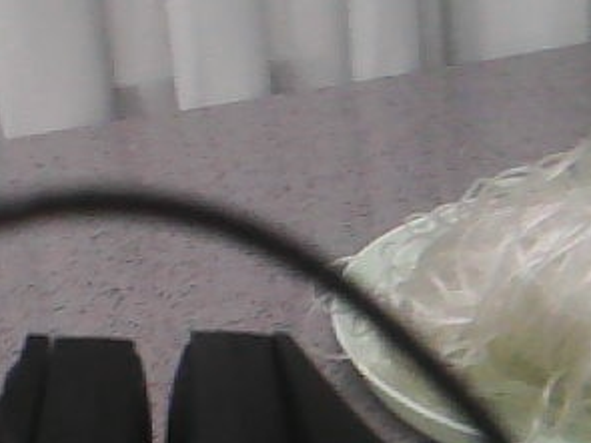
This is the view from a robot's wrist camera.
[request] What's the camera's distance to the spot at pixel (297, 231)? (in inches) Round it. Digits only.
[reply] 21
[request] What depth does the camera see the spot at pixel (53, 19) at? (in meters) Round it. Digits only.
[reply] 0.67
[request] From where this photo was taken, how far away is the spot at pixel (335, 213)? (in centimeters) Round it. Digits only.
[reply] 54
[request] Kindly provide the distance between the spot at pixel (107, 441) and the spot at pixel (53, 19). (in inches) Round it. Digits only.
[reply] 24
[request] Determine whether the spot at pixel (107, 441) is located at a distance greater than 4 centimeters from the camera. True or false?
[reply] true
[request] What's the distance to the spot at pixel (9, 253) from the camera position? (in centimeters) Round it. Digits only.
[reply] 53
